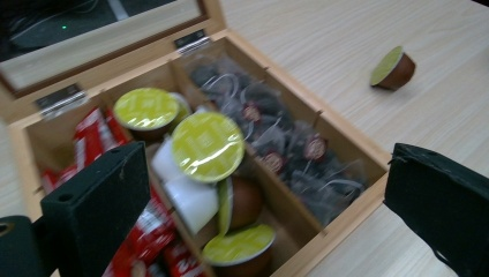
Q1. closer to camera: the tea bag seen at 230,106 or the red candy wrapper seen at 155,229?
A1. red candy wrapper

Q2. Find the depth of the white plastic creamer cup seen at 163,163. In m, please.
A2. 0.211

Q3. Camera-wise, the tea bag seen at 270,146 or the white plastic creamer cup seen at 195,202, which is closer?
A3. white plastic creamer cup

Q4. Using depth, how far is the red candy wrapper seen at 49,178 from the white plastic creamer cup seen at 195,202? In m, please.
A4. 0.102

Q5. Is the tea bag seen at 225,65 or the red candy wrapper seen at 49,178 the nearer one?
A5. red candy wrapper

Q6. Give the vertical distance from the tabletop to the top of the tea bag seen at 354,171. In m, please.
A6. 0.060

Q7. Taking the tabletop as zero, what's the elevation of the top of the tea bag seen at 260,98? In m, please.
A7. 0.065

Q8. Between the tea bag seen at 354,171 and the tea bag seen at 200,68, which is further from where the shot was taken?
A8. tea bag seen at 200,68

